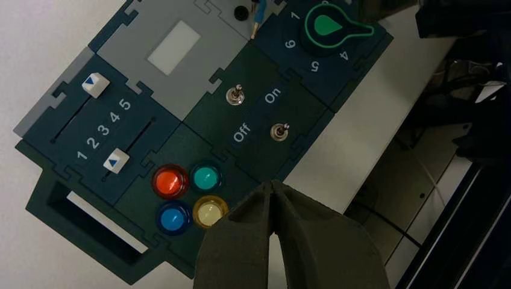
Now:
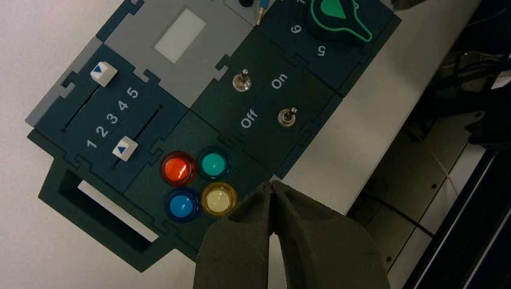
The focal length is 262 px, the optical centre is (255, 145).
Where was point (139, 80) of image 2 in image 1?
[132, 92]
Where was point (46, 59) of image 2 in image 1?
[35, 64]
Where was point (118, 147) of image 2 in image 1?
[109, 160]
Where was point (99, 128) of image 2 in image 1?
[89, 139]
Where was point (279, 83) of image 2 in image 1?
[272, 98]
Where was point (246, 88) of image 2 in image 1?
[239, 102]
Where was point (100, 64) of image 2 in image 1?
[92, 76]
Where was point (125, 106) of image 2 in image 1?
[117, 117]
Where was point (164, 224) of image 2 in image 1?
[154, 236]
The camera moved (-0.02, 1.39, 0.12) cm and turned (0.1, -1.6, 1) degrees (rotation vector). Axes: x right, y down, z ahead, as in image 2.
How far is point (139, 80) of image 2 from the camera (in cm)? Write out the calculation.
In image 1: (132, 92)
Lens distortion: small
With the camera's turn undone = (132, 92) rotated by (-0.1, 1.6, -1) degrees = (140, 95)
Parallax in y = 95 − 80 = 15 px
Pixels from centre = 95 − 145 = -50 px
Depth = (focal length × move down − pixels from centre × move ahead) / parallax = (262 × 1.39 − (-50) × 0.12) / 15 = (364.18 − (-6)) / 15 = 370.18 / 15 = 24.7 cm
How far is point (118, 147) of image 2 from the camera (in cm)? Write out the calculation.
In image 1: (109, 160)
Lens distortion: small
With the camera's turn undone = (109, 160) rotated by (-0.1, 1.6, -1) degrees = (119, 163)
Parallax in y = 163 − 147 = 16 px
Pixels from centre = 163 − 145 = 18 px
Depth = (focal length × move down − pixels from centre × move ahead) / parallax = (262 × 1.39 − 18 × 0.12) / 16 = (364.18 − 2.16) / 16 = 362.02 / 16 = 22.6 cm
